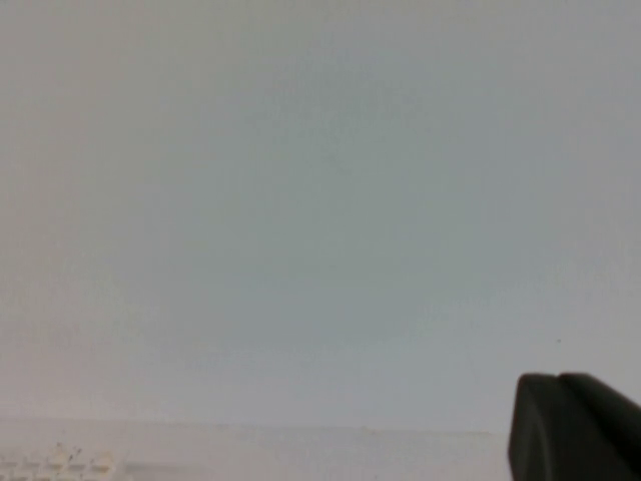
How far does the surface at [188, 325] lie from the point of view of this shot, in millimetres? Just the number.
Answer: 651
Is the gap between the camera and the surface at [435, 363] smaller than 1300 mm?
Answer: yes
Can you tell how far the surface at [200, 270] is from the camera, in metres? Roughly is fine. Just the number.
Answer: 0.63
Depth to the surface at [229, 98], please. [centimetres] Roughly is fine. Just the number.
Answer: 57
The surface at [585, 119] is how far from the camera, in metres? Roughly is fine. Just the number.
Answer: 0.56
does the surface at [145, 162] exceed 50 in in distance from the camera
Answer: no
